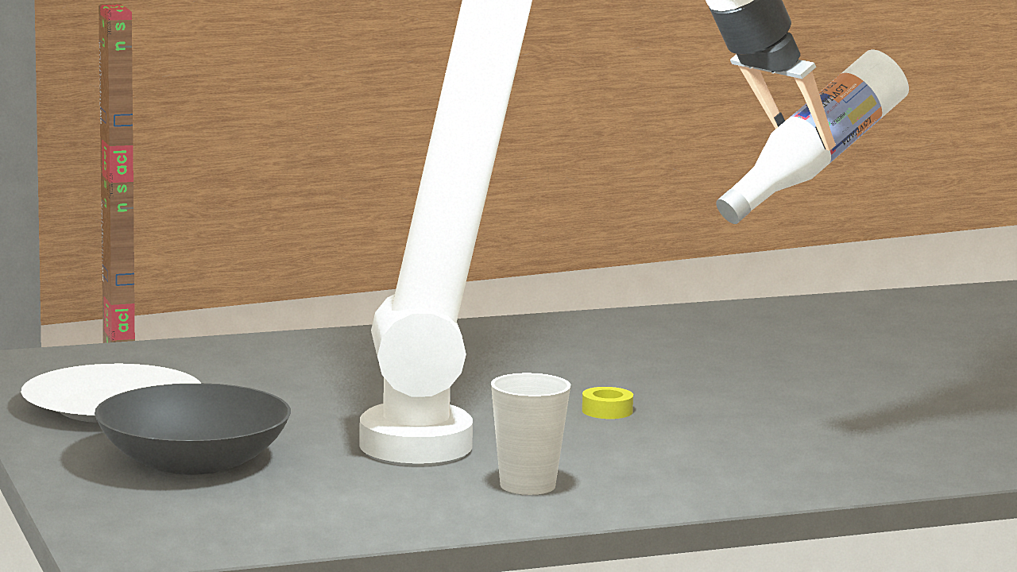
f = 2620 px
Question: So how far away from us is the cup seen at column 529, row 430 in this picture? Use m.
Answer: 2.47 m.

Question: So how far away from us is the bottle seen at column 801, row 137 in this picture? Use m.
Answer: 2.55 m.

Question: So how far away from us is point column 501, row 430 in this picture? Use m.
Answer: 2.48 m.

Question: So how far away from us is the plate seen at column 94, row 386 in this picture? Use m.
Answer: 2.77 m.

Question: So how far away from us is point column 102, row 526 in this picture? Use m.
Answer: 2.37 m.

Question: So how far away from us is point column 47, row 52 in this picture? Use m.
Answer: 6.19 m.

